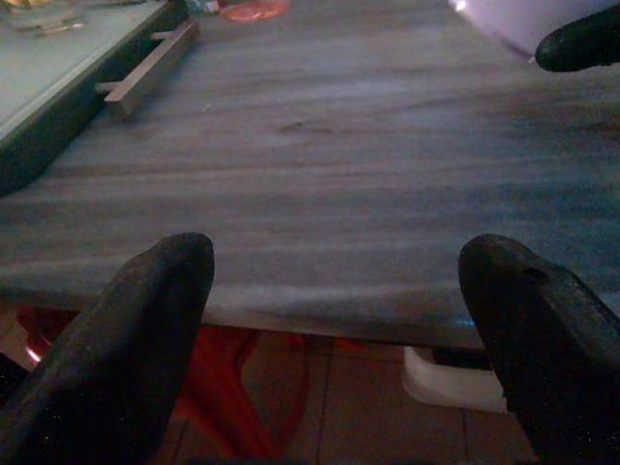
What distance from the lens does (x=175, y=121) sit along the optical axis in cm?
23.2

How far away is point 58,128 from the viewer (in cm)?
21.8

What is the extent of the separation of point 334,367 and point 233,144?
71.2 centimetres

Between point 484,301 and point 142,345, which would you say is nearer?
point 142,345

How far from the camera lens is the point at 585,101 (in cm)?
20.8

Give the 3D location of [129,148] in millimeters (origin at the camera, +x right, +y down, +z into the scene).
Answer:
(-100, -46, 215)

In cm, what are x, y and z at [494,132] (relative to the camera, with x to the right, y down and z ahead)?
(9.2, -5.1, 19.6)

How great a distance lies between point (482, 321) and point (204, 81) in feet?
0.797

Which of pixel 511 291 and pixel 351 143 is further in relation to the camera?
pixel 351 143

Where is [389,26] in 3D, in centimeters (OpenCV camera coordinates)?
(6.3, -16.5, 31.1)

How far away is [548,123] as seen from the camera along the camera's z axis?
0.646ft

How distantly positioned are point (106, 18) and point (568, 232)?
366mm

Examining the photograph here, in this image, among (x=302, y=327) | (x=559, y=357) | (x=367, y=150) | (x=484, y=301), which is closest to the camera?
(x=559, y=357)

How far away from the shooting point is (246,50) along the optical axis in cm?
30.1

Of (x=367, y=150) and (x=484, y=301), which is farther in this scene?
(x=367, y=150)

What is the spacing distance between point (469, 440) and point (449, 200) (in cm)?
71.6

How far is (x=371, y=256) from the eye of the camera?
14.7 centimetres

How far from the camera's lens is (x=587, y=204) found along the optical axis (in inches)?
6.11

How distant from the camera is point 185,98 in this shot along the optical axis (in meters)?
0.252

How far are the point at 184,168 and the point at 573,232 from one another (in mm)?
173

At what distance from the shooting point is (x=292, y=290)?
0.458ft

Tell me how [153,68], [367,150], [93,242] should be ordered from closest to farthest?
1. [93,242]
2. [367,150]
3. [153,68]

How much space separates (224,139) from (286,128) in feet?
0.112
